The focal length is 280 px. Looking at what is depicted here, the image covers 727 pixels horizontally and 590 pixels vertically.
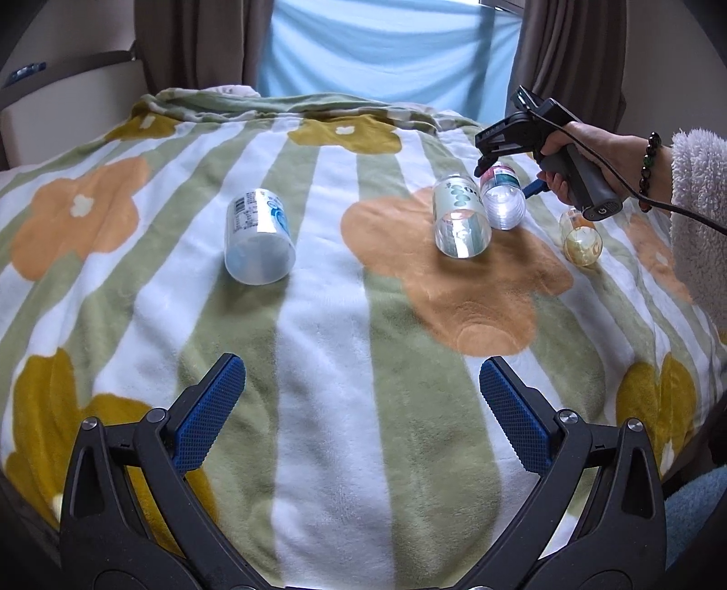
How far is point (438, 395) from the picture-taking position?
6.72 inches

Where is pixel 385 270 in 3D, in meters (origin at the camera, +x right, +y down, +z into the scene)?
(0.020, -0.007, 0.261)

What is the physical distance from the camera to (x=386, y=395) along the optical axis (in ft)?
0.547

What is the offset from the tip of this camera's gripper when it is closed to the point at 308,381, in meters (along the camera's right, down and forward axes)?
(-0.035, 0.030, 0.035)

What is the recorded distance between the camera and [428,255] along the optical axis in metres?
0.288

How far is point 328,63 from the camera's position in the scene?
0.872m

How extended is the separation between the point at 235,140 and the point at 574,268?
0.611m

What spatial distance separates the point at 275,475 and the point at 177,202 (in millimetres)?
357

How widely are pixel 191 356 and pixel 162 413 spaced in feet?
0.365

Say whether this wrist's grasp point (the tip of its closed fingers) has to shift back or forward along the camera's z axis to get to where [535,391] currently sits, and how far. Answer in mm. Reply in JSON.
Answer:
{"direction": "back", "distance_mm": 52}

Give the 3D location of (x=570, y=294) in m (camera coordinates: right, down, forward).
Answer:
(0.228, 0.019, 0.249)

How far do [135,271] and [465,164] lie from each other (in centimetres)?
55.6

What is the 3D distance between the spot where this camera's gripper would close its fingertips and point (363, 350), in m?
0.061

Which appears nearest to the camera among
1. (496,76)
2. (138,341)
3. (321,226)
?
(138,341)

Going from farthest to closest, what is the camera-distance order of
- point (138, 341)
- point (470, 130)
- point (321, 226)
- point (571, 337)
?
point (470, 130), point (321, 226), point (571, 337), point (138, 341)

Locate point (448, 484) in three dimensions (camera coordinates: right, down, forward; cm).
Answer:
(5.0, 12.1, 12.5)

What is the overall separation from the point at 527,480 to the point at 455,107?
1294 mm

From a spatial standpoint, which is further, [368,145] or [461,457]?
[368,145]

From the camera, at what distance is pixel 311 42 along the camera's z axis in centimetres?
80.2

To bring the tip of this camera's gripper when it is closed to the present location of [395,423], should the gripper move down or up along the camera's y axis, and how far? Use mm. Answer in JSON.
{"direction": "down", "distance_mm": 53}

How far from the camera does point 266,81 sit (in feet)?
2.958

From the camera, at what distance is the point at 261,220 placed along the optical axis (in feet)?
0.701

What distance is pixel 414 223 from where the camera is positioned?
32.7cm

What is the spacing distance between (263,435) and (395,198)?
0.325 metres

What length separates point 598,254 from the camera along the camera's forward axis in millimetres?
282

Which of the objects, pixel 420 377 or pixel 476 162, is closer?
pixel 420 377
